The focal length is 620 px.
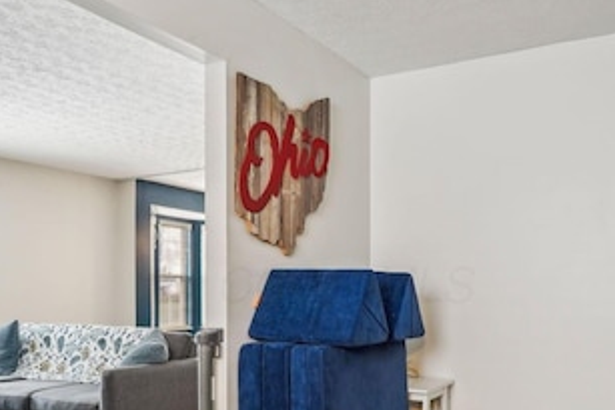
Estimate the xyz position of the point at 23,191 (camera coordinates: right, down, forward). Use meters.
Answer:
(-3.21, -0.12, 7.38)

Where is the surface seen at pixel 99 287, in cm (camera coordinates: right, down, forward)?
(-268, 109, 818)

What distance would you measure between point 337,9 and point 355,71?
2.95ft

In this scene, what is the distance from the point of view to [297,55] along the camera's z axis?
3.81 meters

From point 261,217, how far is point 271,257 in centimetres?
24

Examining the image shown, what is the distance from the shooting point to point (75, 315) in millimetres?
7801

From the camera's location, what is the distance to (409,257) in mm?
4232

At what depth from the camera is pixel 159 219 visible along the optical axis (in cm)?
892

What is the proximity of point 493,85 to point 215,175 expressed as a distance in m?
1.95

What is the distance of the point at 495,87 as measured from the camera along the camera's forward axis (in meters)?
4.03

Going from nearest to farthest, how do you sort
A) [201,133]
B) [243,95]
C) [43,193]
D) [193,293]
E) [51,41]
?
[243,95] < [51,41] < [201,133] < [43,193] < [193,293]

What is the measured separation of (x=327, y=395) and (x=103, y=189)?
6329 mm

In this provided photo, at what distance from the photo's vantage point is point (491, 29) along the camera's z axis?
3.69 m

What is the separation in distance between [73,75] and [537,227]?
3.26m

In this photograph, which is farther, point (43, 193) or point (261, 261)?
point (43, 193)

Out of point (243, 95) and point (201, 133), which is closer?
point (243, 95)

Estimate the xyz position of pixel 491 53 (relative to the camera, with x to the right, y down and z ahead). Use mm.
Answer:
(1177, -947, 4030)

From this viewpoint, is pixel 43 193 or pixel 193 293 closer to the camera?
pixel 43 193

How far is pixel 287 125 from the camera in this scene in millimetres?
3633

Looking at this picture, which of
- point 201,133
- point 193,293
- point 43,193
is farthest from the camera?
point 193,293

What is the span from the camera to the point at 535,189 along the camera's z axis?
3.80m

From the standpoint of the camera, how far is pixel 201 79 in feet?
15.1

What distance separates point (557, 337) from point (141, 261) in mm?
6145
